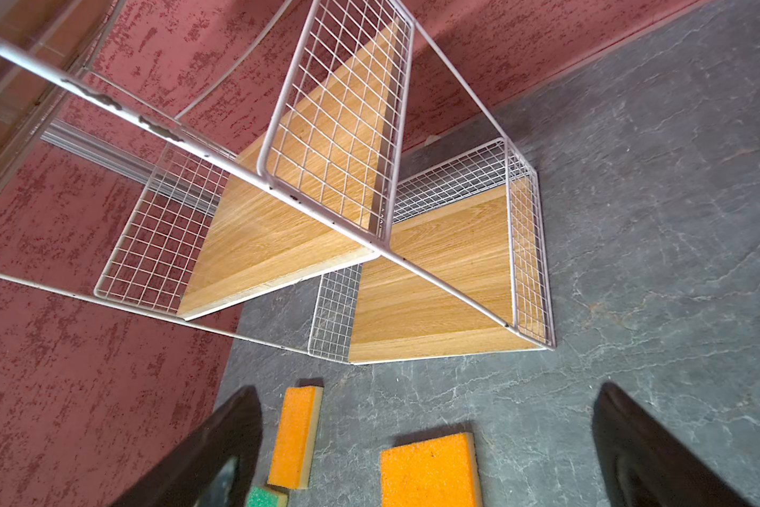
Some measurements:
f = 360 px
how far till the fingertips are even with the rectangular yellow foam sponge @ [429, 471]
14.9 cm forward.
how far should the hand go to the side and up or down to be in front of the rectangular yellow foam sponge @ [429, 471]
Go 1.1 cm right and 30.3 cm down.
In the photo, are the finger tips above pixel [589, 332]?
No.
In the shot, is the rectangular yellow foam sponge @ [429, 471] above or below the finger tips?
In the shot, the rectangular yellow foam sponge @ [429, 471] is below the finger tips.
